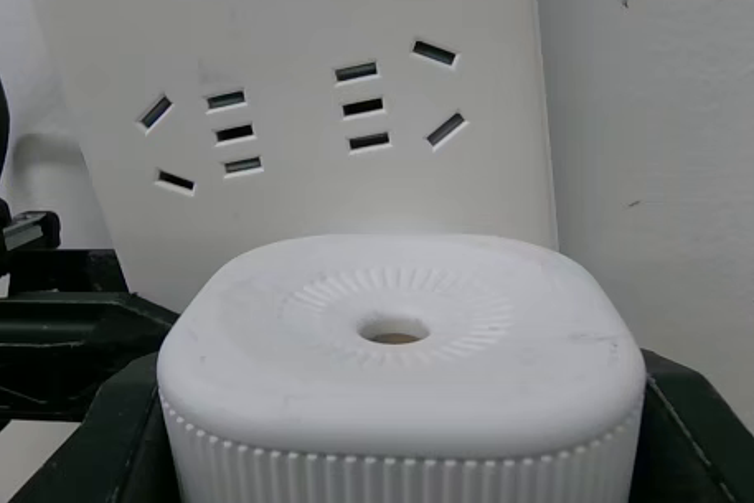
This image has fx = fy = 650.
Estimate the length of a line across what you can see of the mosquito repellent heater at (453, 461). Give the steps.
Actual span ≈ 5.0 cm
Opposite edges: (175, 461), (632, 461)
Span in pixels = 632 - 175 = 457 px
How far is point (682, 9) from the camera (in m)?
0.13
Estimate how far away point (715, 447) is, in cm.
6.6
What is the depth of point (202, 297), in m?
0.09
